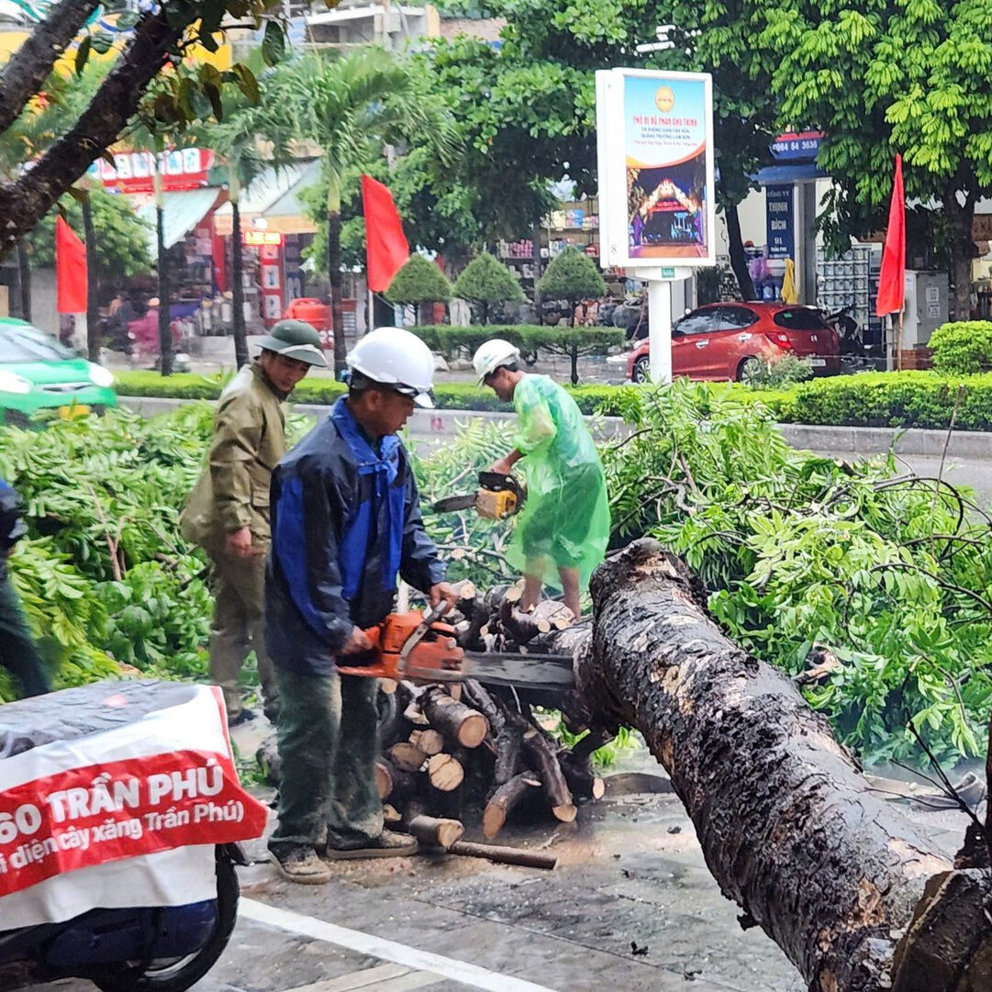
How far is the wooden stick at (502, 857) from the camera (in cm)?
498.0
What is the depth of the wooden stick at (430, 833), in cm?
507.4
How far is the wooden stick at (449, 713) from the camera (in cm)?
539.8
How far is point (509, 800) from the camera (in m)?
5.219
